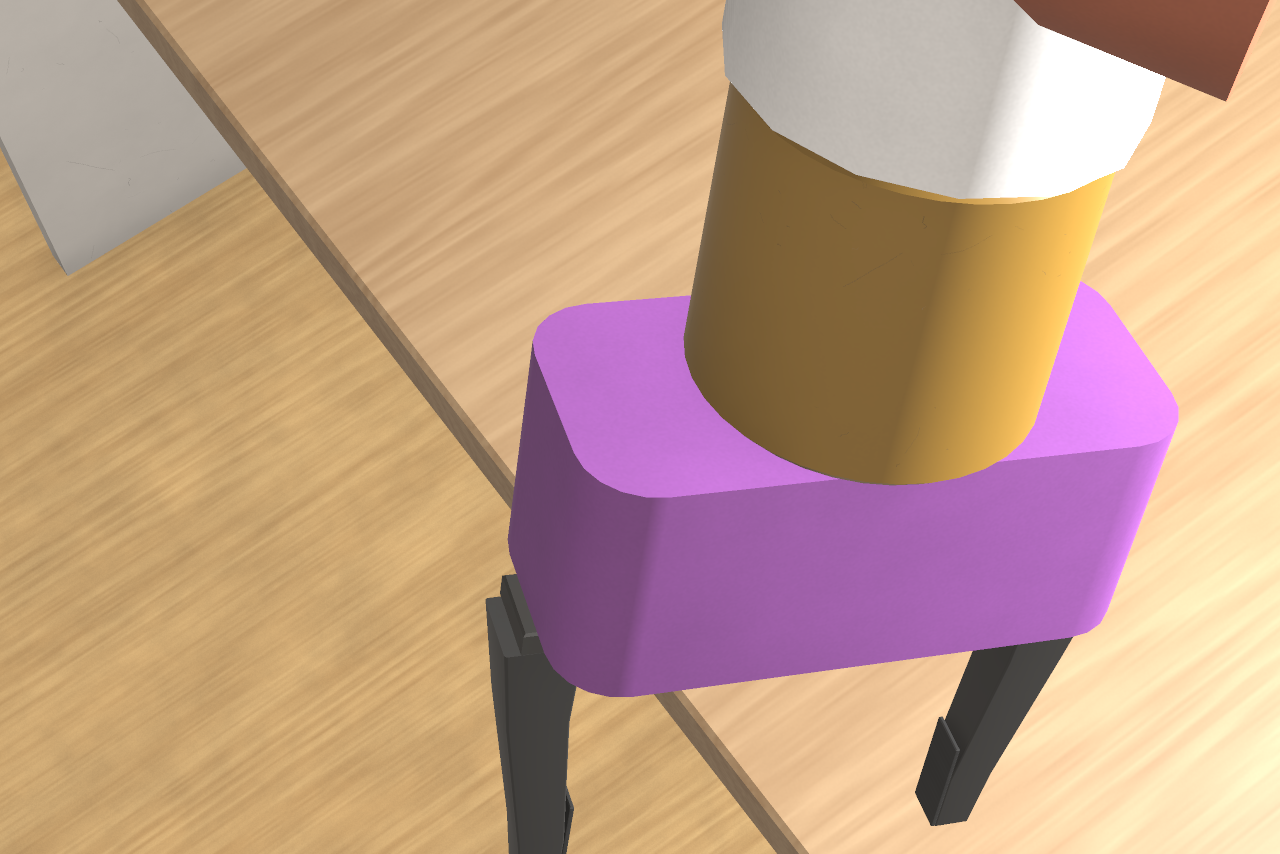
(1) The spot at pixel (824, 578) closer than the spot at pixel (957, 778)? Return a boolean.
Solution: True
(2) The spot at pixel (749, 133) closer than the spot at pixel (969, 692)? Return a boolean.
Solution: True
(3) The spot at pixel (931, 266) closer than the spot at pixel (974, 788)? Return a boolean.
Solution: True
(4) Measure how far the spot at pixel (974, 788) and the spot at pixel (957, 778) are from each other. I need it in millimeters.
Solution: 7 mm
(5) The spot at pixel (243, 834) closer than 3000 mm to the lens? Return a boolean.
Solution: True
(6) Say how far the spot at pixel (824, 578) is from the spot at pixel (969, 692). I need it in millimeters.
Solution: 99 mm
